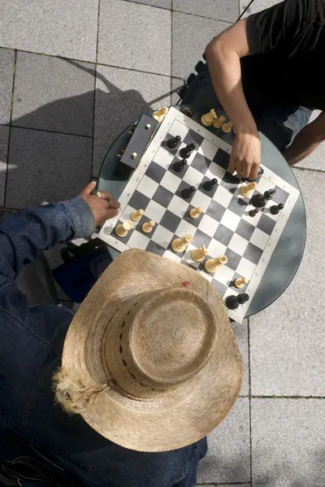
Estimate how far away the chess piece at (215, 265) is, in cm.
206.8
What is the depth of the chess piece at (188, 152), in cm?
214.1
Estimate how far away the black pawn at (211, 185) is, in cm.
213.7
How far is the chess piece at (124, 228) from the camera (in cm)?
201.8
